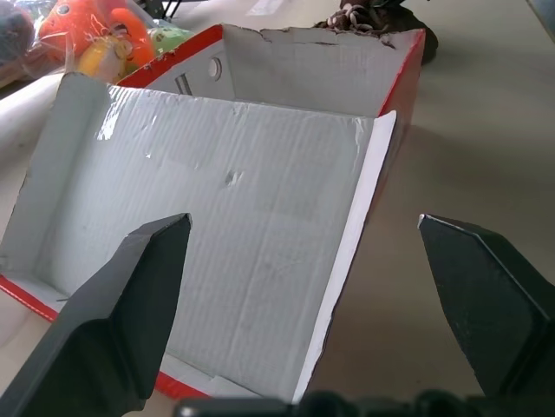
Along the viewing direction, how far away is pixel (x=72, y=276)? (in m) Return JSON.
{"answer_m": 0.198}
Work out which of pixel (x=240, y=211) and pixel (x=88, y=189) is closer to the camera. Return JSON.
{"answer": "pixel (x=240, y=211)"}
Tell me the distance between the camera and pixel (x=244, y=228). (in m) Return JSON.
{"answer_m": 0.161}
Is pixel (x=506, y=316) nearer to the point the photo was taken from than pixel (x=45, y=277)? Return JSON.
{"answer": true}
Pixel (x=88, y=189) is how far from pixel (x=45, y=277)? (in m) Return JSON.
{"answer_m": 0.061}
